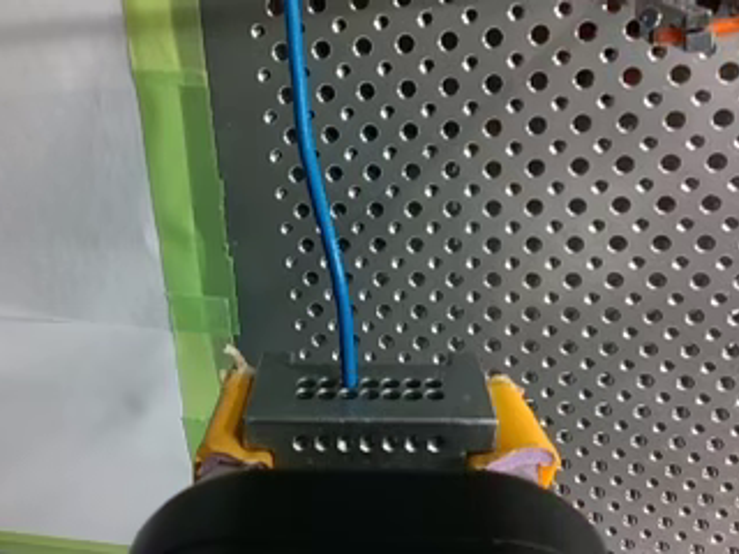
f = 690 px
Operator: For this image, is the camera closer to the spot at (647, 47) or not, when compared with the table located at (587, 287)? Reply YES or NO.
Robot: YES
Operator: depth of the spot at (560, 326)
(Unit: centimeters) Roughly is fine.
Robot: I'd say 37 centimeters.
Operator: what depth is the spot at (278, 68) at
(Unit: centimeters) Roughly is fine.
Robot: About 34 centimeters.
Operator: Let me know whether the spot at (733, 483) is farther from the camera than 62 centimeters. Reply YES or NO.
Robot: NO
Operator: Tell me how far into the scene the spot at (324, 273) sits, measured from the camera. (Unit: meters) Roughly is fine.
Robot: 0.38 meters, roughly.
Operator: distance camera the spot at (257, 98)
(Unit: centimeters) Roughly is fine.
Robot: I'd say 35 centimeters.
